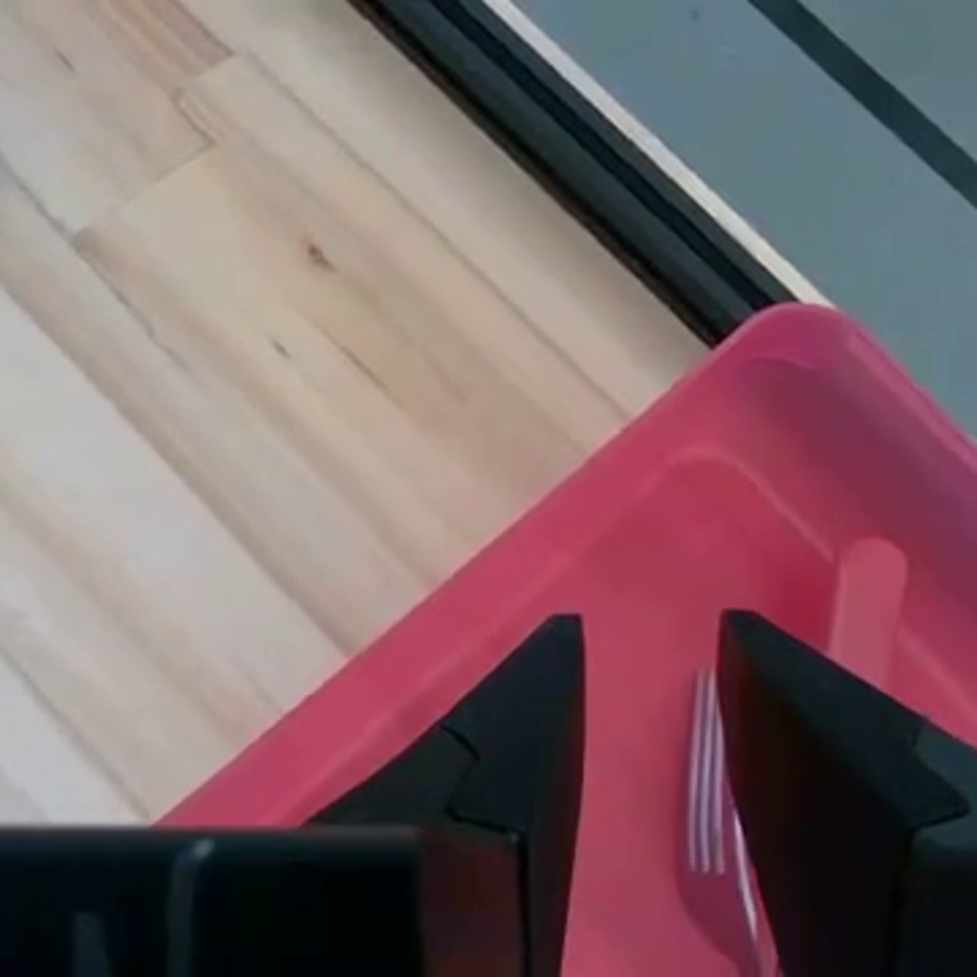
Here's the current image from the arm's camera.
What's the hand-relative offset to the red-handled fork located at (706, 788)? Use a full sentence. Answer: For the tool tip to get to the red-handled fork located at (706, 788), move it 2.2 cm to the right, 9.1 cm down and 8.5 cm forward.
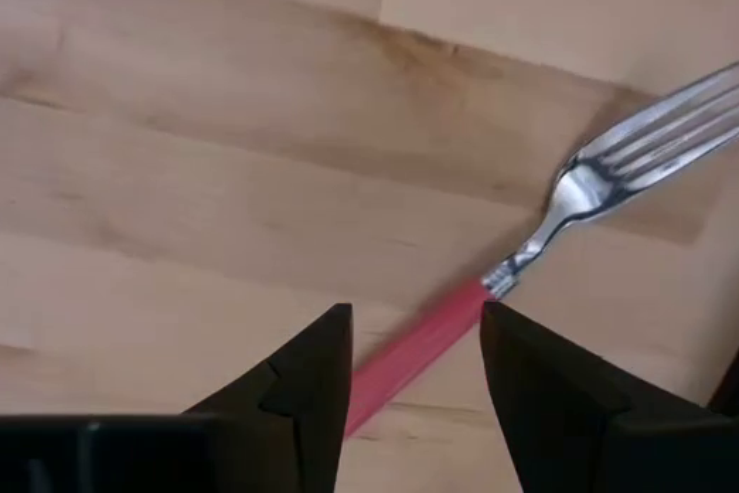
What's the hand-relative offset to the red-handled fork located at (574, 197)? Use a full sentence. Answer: For the tool tip to get to the red-handled fork located at (574, 197), move it 5.4 cm to the right, 1.6 cm up and 5.0 cm forward.
